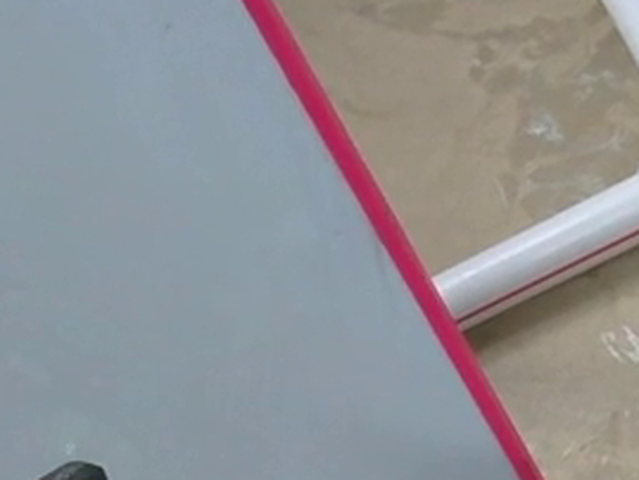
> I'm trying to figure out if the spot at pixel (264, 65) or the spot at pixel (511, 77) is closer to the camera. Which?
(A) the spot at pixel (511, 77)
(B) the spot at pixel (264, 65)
(B) the spot at pixel (264, 65)
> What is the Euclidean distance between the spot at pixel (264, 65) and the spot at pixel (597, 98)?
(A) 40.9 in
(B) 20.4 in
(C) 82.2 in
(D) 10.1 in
(D) 10.1 in
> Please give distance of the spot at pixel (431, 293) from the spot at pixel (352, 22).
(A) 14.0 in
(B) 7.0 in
(A) 14.0 in
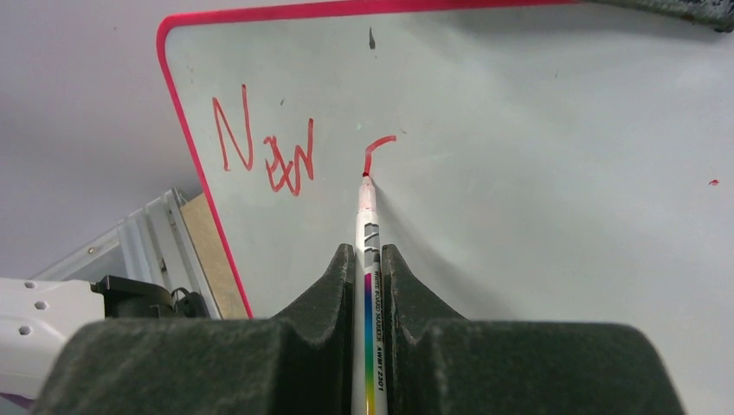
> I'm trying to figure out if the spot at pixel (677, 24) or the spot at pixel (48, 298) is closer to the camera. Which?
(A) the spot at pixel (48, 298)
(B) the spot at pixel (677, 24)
(B) the spot at pixel (677, 24)
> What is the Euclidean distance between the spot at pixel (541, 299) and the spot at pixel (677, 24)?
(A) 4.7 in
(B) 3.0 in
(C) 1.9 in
(A) 4.7 in
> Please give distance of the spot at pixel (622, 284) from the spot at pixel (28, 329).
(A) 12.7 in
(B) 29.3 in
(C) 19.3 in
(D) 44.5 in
(A) 12.7 in
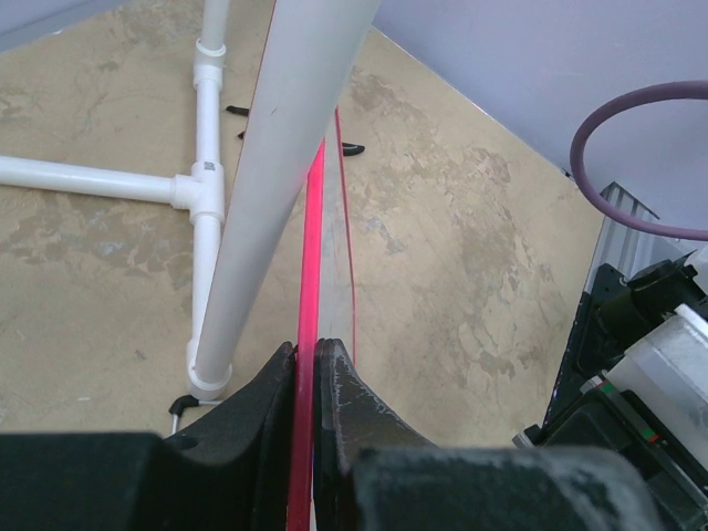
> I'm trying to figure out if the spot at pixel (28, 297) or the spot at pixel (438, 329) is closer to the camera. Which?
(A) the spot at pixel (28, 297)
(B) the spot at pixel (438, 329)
(A) the spot at pixel (28, 297)
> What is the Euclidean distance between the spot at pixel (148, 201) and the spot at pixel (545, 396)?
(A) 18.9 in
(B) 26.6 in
(A) 18.9 in
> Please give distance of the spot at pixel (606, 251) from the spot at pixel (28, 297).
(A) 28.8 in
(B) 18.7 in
(A) 28.8 in
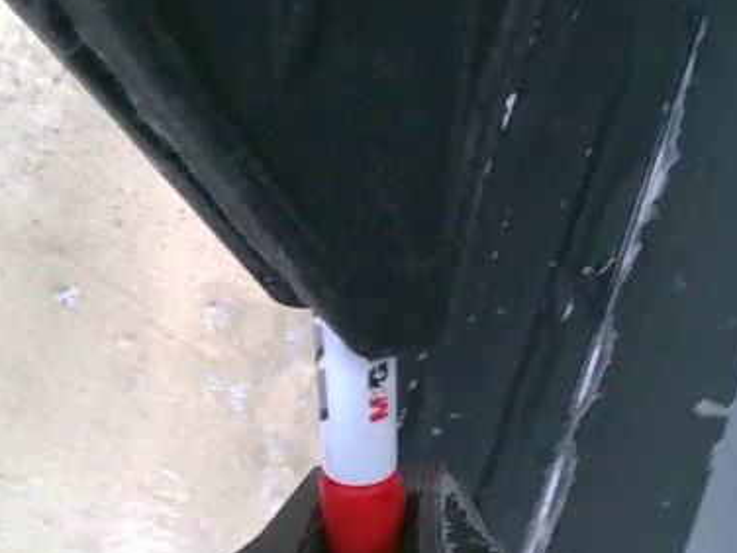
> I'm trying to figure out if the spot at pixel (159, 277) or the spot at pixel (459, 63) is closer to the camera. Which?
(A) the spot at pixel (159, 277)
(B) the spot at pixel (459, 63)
(B) the spot at pixel (459, 63)
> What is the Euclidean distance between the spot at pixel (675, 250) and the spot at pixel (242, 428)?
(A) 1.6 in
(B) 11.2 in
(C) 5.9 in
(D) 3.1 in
(C) 5.9 in
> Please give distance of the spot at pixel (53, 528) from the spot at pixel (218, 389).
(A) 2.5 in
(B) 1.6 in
(A) 2.5 in
